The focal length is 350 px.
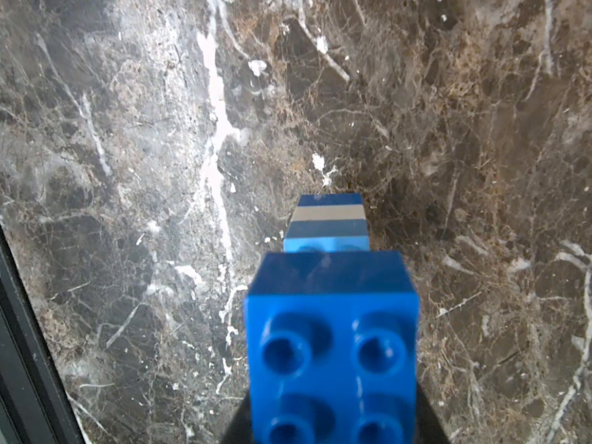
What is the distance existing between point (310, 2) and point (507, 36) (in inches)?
4.45

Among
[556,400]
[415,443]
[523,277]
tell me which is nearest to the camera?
[415,443]

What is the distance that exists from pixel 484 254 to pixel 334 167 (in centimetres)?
11.4

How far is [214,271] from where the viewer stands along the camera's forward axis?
24.8 cm

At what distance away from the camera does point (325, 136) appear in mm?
209

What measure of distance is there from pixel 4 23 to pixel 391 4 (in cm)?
22.4

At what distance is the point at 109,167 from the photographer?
0.765 ft

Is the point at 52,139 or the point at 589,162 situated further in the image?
the point at 52,139

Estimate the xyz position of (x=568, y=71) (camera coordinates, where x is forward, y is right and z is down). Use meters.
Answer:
(0.179, 0.158, -0.081)

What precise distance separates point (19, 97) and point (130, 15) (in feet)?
0.286

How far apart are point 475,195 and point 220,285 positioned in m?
0.179

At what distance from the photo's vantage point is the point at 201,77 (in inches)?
8.17

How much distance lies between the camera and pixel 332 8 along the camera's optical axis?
0.609ft

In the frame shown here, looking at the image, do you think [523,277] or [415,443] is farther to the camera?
[523,277]

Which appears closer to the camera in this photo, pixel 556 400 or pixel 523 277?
pixel 523 277

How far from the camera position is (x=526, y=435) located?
0.261m

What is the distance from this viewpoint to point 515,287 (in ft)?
0.735

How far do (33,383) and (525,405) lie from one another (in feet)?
1.228

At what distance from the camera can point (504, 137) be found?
0.639ft

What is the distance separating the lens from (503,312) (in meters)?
0.231

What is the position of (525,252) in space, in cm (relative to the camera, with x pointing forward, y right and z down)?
(21.6, 15.3, 1.9)

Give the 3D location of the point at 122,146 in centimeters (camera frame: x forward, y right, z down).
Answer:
(22.8, -10.8, -4.5)

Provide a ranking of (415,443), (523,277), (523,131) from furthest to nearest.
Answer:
(523,277), (523,131), (415,443)
